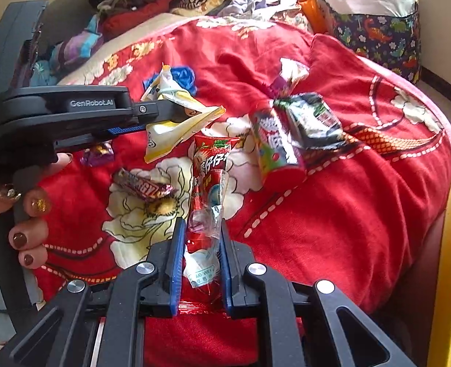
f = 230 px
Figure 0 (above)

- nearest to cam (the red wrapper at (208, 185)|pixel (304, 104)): red wrapper at (208, 185)
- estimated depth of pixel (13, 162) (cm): 7.9
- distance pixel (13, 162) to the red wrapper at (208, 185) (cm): 10.9
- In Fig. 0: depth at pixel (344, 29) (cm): 82.8
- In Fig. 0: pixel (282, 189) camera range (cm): 17.2
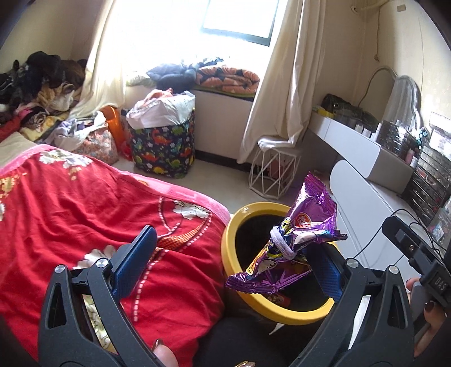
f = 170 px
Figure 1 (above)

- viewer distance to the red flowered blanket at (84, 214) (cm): 24.8
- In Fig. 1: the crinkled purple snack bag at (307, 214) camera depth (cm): 9.2
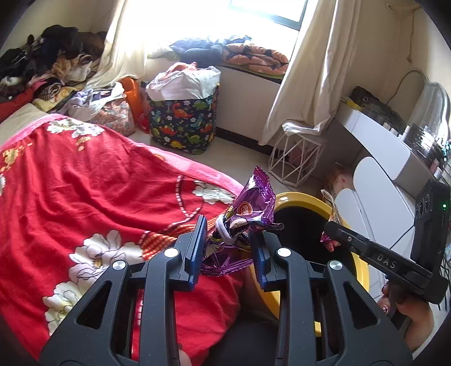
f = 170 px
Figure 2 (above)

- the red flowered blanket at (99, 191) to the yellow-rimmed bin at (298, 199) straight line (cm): 37.1
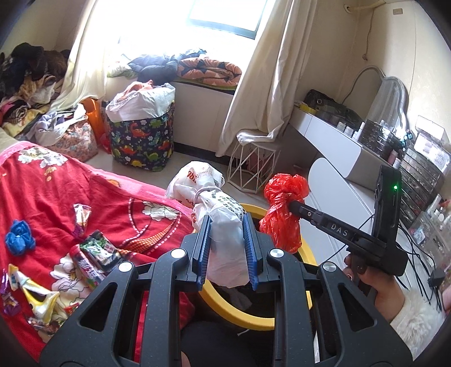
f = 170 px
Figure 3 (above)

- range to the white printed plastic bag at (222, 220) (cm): 11.5
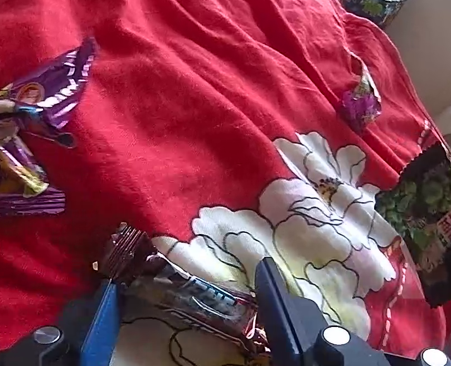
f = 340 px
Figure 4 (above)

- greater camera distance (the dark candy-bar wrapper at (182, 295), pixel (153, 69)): pixel (153, 69)
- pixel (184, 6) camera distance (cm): 20.3
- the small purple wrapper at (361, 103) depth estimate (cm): 22.3
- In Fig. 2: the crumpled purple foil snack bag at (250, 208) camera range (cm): 10.2
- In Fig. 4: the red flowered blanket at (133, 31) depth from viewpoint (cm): 15.6
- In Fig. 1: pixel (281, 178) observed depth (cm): 136.6
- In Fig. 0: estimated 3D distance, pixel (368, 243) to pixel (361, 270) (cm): 2.0
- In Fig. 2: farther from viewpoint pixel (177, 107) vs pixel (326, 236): pixel (177, 107)
